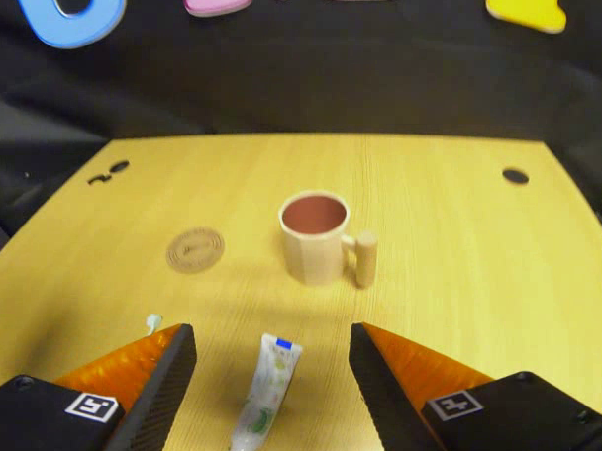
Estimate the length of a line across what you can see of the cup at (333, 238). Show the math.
Actual span ≈ 9.8 cm
Edges: (283, 238), (375, 238)
Span in the image = 375 − 283 = 92 px
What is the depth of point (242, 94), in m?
0.641
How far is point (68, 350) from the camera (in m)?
0.318
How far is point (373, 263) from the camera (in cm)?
33.2
